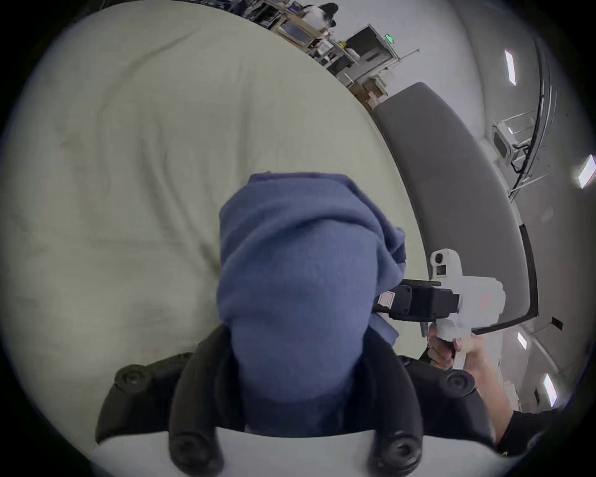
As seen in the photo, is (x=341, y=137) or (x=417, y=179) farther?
(x=417, y=179)

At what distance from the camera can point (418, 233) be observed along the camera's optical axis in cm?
67.0

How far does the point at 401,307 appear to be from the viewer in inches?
7.14

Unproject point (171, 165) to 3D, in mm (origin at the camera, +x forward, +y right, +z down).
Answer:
(109, -101, -59)

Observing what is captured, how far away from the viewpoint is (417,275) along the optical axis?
492 millimetres

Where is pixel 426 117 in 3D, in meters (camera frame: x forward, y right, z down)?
(0.676, 0.743, -0.705)

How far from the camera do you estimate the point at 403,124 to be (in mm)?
800

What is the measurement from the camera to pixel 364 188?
0.34 m

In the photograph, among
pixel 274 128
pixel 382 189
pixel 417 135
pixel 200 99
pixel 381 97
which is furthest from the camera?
pixel 381 97

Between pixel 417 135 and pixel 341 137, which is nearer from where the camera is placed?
pixel 341 137

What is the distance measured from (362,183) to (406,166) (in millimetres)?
687

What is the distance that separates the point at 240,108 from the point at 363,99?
556.0cm

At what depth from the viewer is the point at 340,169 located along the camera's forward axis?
292 mm

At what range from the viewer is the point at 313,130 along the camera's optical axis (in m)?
0.27

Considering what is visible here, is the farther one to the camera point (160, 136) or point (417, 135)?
point (417, 135)

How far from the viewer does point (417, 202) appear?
729mm

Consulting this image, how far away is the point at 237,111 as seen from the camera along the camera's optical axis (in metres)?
0.17

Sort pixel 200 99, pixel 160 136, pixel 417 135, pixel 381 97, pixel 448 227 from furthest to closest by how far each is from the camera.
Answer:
pixel 381 97 → pixel 417 135 → pixel 448 227 → pixel 200 99 → pixel 160 136

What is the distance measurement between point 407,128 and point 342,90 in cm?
44.4

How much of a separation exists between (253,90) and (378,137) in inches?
31.36

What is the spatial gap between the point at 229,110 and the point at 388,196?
0.47 meters

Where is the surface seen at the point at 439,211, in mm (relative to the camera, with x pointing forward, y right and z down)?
(639, 649, -128)

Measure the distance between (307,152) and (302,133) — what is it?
0.04m
